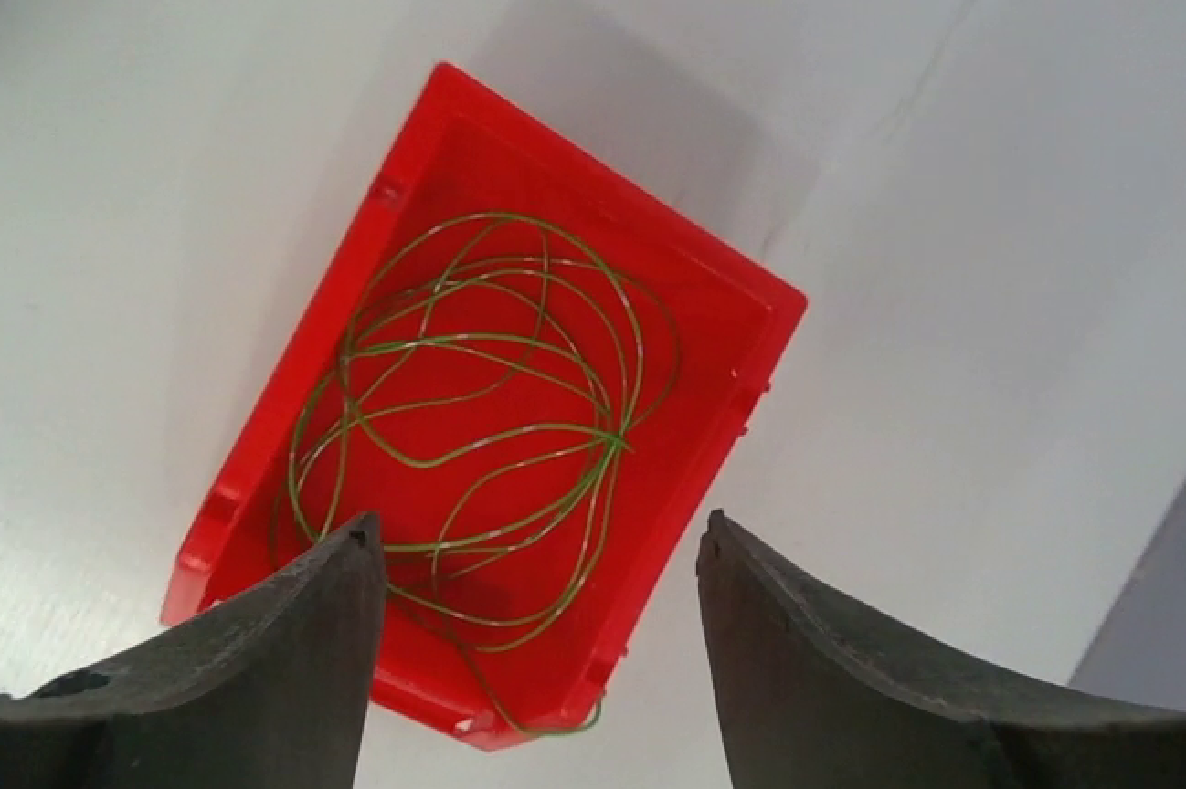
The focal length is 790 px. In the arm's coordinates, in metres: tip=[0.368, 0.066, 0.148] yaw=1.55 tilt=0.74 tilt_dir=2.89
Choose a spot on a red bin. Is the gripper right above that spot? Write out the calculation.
Red bin: at (611, 181)
Going straight down, the gripper lands at: (465, 421)
Gap right in the image ≈ 0.030 m
Gap up in the image ≈ 0.073 m
Image right, in the arm's axes = (cos(yaw), sin(yaw)) = (cos(1.55), sin(1.55)) = (0.021, 1.000)
Image up, in the arm's axes = (-sin(yaw), cos(yaw)) = (-1.000, 0.021)
Move = gap right · image right + gap up · image up = 0.030 · (0.021, 1.000) + 0.073 · (-1.000, 0.021) = (-0.072, 0.032) m
New position = tip + move = (0.368, 0.066) + (-0.072, 0.032) = (0.296, 0.098) m
Length of the move = √((-0.072)² + 0.032²) = 0.079 m
Lined up (within 0.02 m)? 0.079 ≥ 0.02, so no
